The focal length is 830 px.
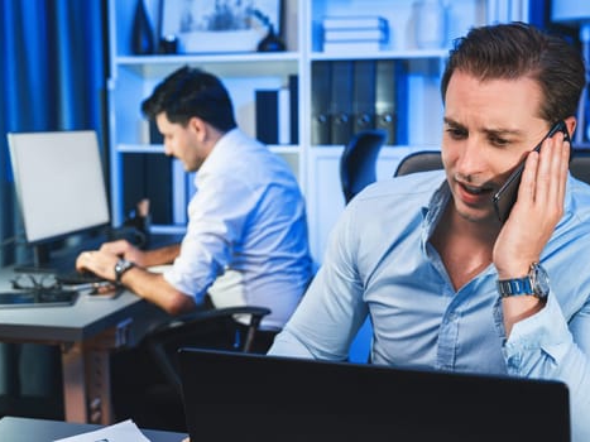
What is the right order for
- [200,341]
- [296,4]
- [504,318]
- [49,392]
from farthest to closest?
[296,4]
[49,392]
[200,341]
[504,318]

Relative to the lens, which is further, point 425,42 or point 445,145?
point 425,42

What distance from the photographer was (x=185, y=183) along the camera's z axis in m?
3.68

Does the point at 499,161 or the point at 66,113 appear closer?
the point at 499,161

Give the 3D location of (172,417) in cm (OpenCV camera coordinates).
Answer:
(-32, 52, 221)

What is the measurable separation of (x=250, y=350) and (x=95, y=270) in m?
0.52

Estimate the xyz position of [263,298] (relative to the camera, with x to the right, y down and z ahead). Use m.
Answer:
(-0.10, 0.24, 2.58)

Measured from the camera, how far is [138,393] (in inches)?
88.9

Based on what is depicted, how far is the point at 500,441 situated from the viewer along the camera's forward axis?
2.52ft

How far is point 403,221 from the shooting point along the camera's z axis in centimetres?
149

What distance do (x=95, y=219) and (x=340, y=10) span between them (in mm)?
1546

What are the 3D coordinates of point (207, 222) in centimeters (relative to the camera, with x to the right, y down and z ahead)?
(-26, 1, 244)

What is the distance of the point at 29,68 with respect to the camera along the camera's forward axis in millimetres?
3181

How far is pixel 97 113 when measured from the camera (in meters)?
3.71

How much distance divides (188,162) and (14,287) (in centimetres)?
69

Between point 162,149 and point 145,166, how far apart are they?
11cm

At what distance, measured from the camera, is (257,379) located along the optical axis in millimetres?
832

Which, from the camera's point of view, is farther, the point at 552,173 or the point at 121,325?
the point at 121,325

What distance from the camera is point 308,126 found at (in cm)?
354

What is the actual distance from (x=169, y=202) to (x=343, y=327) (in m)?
2.29

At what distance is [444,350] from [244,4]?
2600 millimetres

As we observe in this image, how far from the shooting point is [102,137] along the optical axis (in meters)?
3.74

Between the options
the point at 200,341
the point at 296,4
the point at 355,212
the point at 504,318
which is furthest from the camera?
the point at 296,4
